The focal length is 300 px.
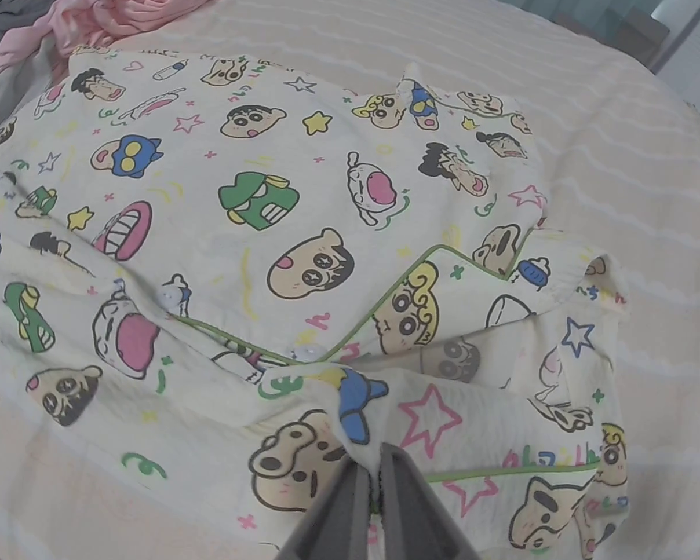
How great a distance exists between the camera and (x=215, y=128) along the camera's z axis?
0.691 ft

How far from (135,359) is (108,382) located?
24 mm

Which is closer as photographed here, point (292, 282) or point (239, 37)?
point (292, 282)

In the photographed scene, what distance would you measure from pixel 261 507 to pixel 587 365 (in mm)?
200

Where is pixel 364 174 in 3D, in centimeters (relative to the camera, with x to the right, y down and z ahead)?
(1.0, -7.5, 20.9)

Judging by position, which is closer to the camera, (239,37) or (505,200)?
(505,200)

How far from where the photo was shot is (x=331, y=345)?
145mm

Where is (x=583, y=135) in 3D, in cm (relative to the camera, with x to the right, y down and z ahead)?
(29.3, -18.9, 29.7)

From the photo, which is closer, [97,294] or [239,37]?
[97,294]

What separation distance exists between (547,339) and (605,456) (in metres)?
0.081

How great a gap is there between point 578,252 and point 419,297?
99 millimetres

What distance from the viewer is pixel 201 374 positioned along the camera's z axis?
121mm

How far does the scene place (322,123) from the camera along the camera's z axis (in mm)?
225

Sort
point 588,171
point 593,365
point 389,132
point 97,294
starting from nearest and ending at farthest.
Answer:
point 97,294, point 593,365, point 389,132, point 588,171

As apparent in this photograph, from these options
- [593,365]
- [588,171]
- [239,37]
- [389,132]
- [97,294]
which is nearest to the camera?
[97,294]

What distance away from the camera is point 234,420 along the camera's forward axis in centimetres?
11.0

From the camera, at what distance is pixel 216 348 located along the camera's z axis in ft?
0.433

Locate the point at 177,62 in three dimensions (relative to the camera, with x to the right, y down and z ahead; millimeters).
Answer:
(-183, -228, 251)

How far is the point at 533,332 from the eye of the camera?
0.160 m

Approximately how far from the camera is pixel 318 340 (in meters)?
0.147

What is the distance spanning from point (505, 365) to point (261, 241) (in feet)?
0.515

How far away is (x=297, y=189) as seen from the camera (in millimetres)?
195

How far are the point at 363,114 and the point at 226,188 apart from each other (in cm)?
13.4
